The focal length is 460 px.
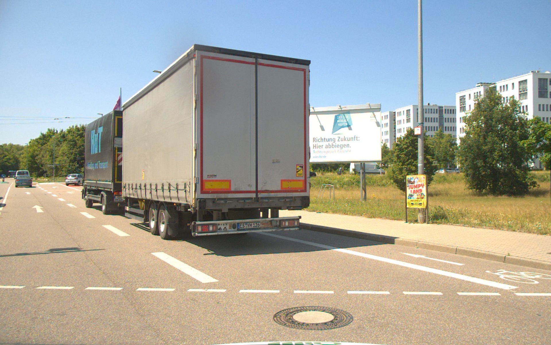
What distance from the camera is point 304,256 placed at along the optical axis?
8.81 m

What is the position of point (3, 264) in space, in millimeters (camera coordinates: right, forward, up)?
(-4846, 8127, -1588)

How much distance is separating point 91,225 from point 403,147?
51736mm

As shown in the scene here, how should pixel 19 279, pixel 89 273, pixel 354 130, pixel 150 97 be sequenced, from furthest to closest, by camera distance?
pixel 354 130
pixel 150 97
pixel 89 273
pixel 19 279

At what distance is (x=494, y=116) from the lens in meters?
57.6

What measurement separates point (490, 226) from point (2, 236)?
12.1 m

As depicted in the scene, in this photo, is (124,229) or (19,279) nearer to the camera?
(19,279)

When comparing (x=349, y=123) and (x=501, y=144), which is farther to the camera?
(x=501, y=144)

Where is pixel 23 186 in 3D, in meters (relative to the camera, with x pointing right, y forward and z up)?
(-29.47, 53.22, -1.79)

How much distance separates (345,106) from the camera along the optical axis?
3474 centimetres

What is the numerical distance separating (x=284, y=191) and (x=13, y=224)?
34.9 ft

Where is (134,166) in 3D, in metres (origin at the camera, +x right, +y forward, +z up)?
(-4.17, 13.30, 0.09)

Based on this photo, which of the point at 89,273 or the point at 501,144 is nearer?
the point at 89,273

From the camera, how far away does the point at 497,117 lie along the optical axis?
57.6 meters

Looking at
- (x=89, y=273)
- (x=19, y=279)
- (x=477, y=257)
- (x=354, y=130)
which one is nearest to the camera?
(x=19, y=279)

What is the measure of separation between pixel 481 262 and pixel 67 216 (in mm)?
15544

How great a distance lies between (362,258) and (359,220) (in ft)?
18.1

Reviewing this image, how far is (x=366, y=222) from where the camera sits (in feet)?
43.7

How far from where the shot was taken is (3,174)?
260 ft

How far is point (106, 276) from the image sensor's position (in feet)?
23.3

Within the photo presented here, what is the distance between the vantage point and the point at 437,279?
21.7 feet

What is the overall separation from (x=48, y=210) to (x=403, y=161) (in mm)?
48454

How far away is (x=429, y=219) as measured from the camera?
1247cm
